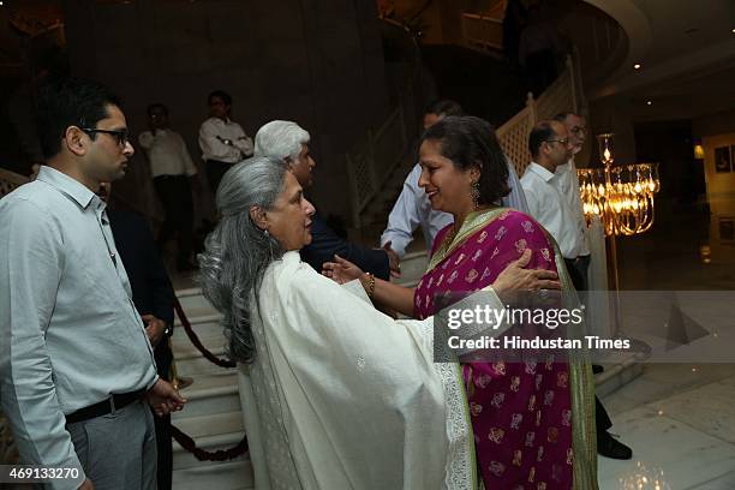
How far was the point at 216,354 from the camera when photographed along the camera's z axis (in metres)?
3.97

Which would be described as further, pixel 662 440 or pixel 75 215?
pixel 662 440

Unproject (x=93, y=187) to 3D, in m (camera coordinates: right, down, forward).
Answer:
(-0.76, -0.16, 1.58)

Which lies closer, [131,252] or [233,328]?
[233,328]

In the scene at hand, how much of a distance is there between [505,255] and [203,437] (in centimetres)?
234

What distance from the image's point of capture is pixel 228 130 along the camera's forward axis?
18.6 feet

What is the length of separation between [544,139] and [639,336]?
2.24 m

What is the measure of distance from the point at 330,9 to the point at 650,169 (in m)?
6.88

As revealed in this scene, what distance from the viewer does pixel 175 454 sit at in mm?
3199

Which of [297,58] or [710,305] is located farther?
[297,58]

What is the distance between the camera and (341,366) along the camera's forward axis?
1.36m

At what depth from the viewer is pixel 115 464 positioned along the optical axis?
5.00ft

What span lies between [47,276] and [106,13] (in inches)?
347

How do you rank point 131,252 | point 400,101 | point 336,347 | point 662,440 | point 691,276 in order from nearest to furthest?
point 336,347, point 131,252, point 662,440, point 691,276, point 400,101

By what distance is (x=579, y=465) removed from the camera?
5.63 ft

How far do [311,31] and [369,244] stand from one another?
4.63 metres

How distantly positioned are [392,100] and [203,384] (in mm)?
7545

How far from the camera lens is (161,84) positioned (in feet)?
29.5

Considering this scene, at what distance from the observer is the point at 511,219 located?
1645 millimetres

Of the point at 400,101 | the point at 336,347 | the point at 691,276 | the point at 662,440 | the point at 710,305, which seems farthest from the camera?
the point at 400,101

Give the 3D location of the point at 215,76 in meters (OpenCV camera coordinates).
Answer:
(-2.45, -2.72, 9.21)

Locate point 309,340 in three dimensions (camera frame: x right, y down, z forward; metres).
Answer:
(-0.14, 0.23, 1.38)

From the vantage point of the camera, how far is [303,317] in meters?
1.38
